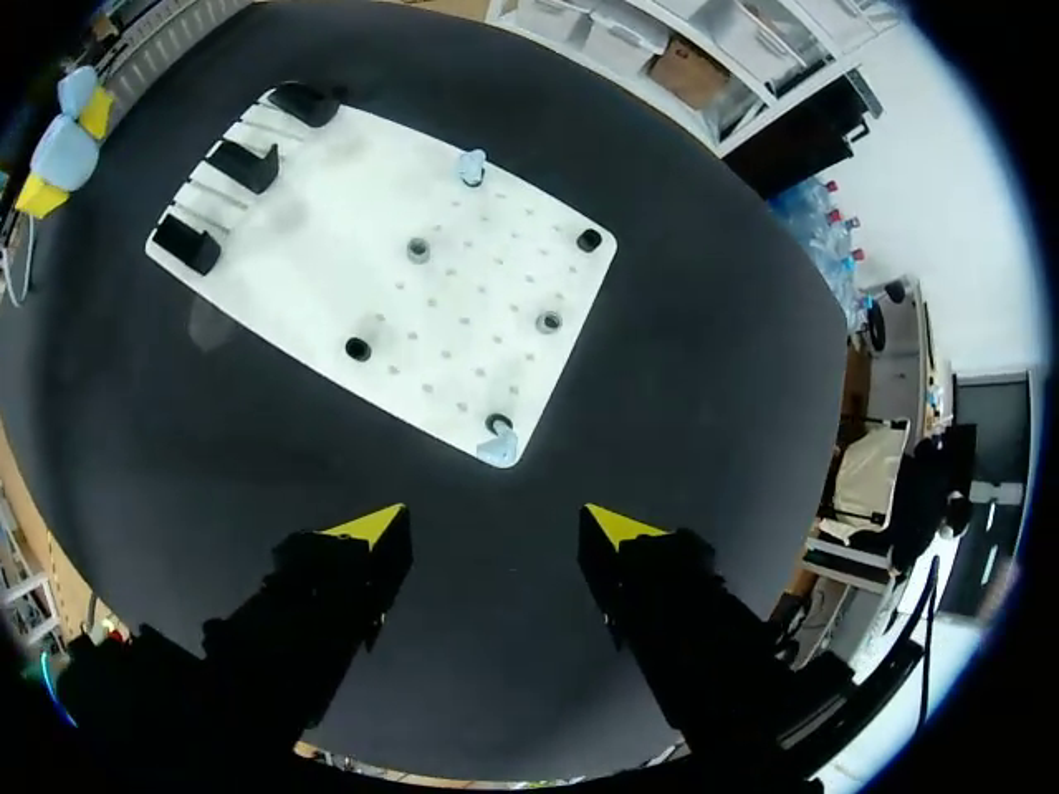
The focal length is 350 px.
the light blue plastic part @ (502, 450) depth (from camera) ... 155 mm
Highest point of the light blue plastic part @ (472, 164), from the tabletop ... 38 mm
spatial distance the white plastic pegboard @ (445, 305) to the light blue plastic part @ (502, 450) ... 81 mm
